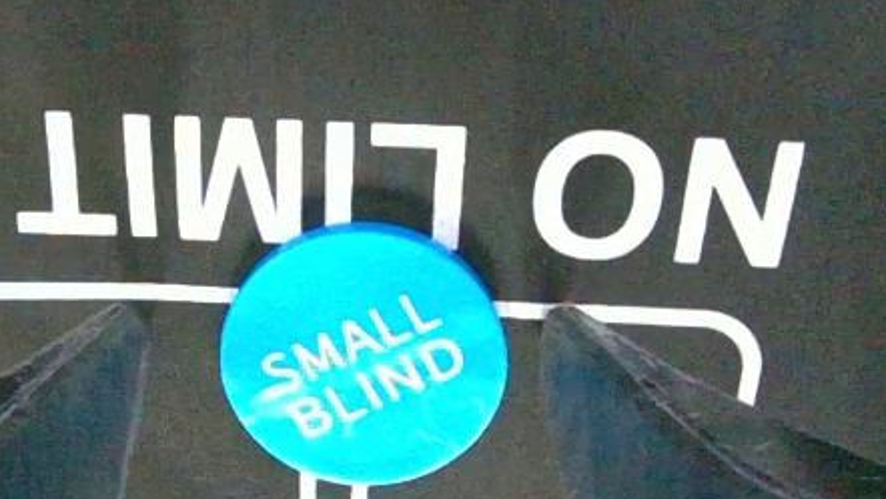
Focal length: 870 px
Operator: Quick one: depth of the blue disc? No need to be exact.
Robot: 150 mm
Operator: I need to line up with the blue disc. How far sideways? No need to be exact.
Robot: 4 mm to the right
